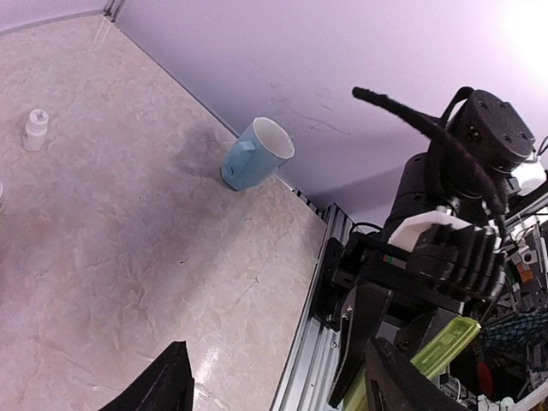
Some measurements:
Input: If the small white bottle at pixel (32,140) tows the blue mug behind it, which way is the pair heading in the image, left or right?
Output: Left
Input: Which is horizontally closer to the left edge of the image, the blue mug or the small white bottle at pixel (32,140)?
Output: The small white bottle
Input: Which direction should the small white bottle at pixel (32,140) be pushed, toward the camera or away from the camera, so it ends up the same distance from the lens as the blue mug?
Output: Away from the camera
